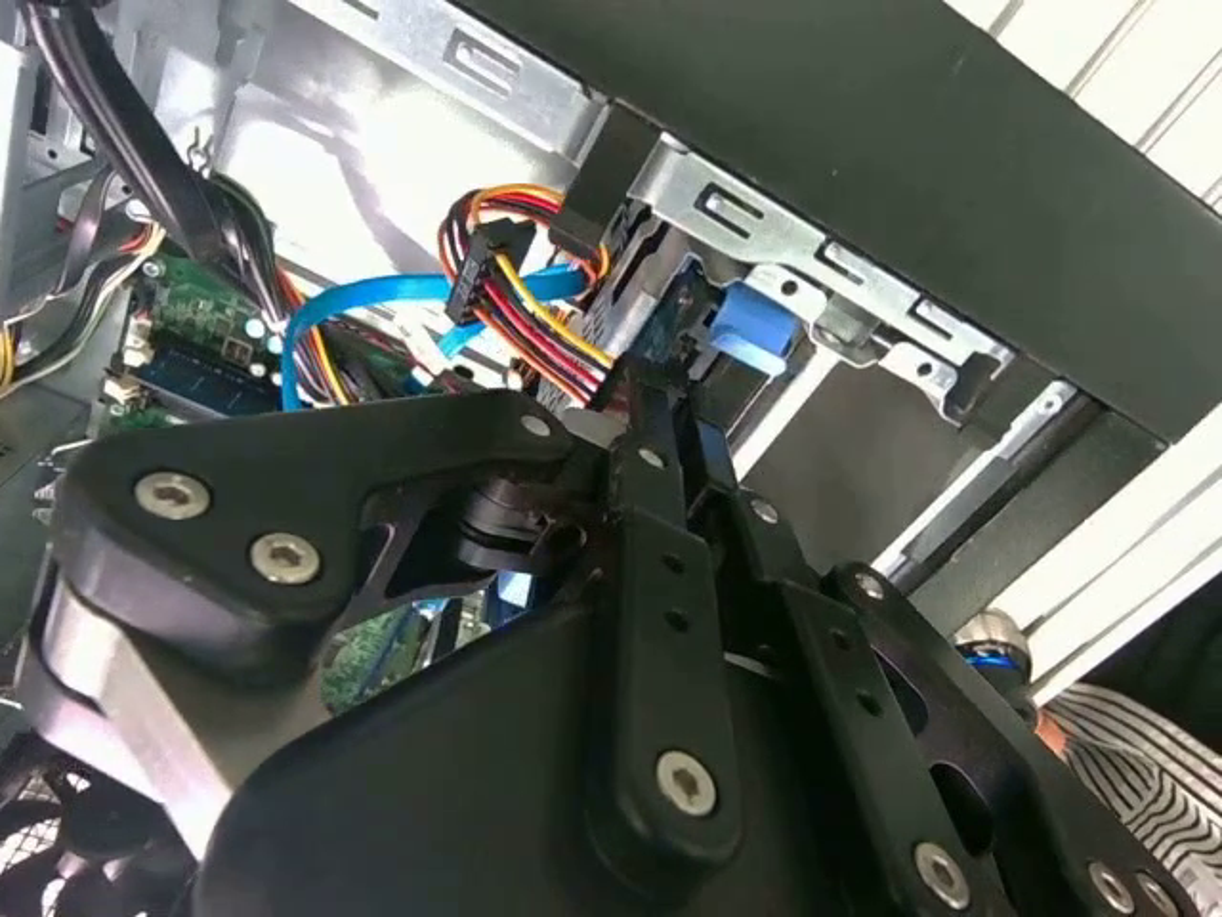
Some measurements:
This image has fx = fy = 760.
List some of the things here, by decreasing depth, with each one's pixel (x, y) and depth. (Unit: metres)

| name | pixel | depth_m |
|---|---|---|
| green circuit board | [394, 639] | 0.391 |
| green circuit board | [147, 417] | 0.326 |
| black computer fan | [109, 851] | 0.320 |
| green circuit board | [189, 302] | 0.301 |
| black cable bundle | [88, 306] | 0.298 |
| black cable bundle | [245, 228] | 0.229 |
| multicolored power cable | [533, 331] | 0.159 |
| blue plastic latch | [749, 327] | 0.155 |
| black cable bundle | [81, 62] | 0.152 |

